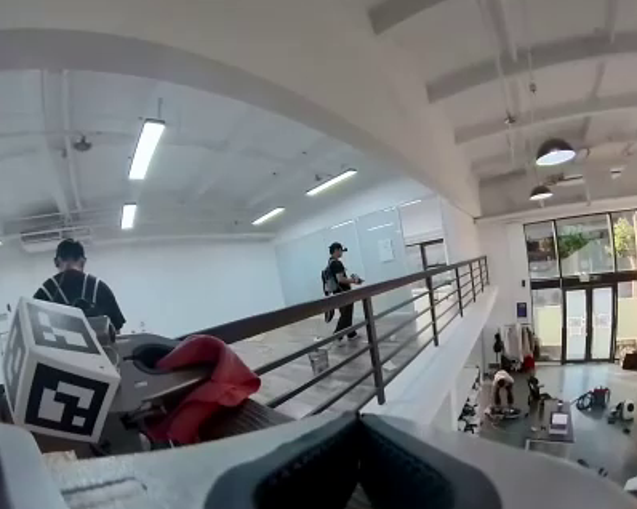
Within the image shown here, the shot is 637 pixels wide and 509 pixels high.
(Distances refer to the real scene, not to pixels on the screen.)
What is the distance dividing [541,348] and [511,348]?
3.599 ft

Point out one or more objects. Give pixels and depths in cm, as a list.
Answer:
- cloth [224, 375]: 22.6 cm

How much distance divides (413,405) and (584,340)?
290.22 inches

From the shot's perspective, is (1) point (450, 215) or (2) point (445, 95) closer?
(2) point (445, 95)

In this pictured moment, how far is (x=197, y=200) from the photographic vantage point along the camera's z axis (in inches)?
238.26

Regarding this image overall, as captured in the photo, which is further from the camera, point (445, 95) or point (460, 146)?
point (460, 146)

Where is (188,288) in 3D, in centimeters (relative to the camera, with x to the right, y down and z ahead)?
(-340.2, 79.7, 603.4)

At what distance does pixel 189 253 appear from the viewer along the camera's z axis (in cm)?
621.7

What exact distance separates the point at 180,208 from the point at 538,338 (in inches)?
407.30

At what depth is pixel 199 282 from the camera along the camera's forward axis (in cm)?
624.5

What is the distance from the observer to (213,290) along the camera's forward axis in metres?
6.450

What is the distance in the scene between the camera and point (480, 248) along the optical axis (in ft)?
20.205

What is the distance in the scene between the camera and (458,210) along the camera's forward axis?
190.96 inches

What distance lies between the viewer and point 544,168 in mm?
4485

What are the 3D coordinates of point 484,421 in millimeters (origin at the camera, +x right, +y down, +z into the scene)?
(3351, 3388, 3482)

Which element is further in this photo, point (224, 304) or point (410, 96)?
point (224, 304)

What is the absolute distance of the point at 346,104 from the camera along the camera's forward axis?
1.614m

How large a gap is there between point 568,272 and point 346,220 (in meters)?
6.395
